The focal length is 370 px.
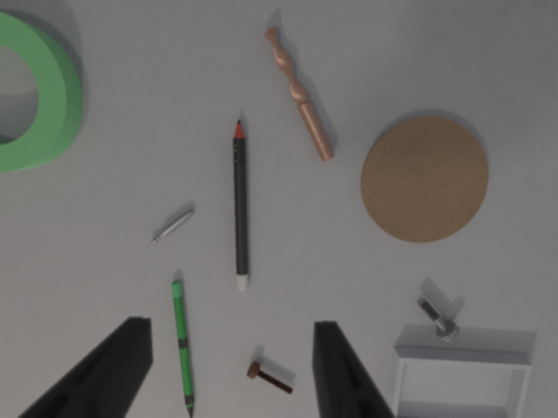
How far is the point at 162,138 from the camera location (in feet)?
1.00

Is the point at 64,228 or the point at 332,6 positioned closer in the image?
the point at 332,6

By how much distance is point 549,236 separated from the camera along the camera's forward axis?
0.32 metres

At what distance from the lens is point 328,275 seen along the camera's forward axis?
1.073ft

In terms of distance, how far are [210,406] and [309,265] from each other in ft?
0.55

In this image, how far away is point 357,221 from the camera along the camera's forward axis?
1.043 ft

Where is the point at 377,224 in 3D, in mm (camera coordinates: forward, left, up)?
(314, -83, -13)

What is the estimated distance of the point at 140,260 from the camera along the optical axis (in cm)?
32.3

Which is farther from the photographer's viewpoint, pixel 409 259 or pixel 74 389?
pixel 409 259

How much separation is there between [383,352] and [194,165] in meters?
0.24

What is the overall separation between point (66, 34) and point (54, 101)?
2.26 inches

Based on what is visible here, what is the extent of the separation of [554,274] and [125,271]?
0.38 m

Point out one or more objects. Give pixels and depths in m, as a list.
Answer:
- plug [173,225]: 0.310 m
- bolt [266,377]: 0.335 m
- pen [241,207]: 0.305 m
- coaster [425,179]: 0.307 m

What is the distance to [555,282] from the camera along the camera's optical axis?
0.33 meters

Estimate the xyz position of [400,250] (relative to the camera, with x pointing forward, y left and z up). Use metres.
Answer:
(0.323, -0.105, -0.036)

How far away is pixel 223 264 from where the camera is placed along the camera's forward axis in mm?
324

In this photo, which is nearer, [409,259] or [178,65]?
[178,65]

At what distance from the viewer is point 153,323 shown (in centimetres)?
33.4
